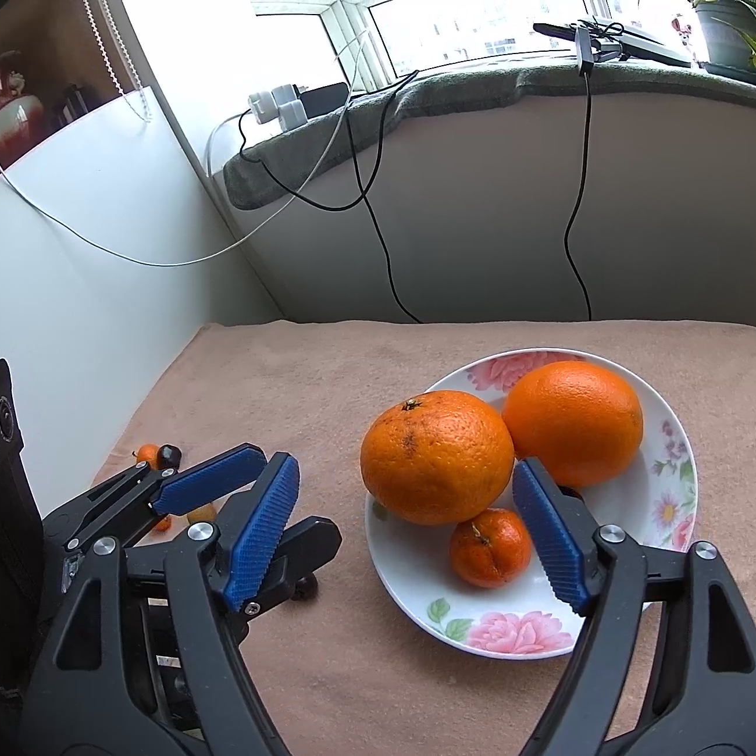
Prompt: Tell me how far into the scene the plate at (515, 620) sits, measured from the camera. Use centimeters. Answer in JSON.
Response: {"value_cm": 12.7}

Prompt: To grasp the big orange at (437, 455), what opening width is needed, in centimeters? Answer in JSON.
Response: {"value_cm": 6.8}

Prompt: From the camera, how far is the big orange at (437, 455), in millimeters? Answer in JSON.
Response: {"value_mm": 138}

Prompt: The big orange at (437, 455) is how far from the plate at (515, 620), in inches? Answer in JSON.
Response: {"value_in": 3.5}

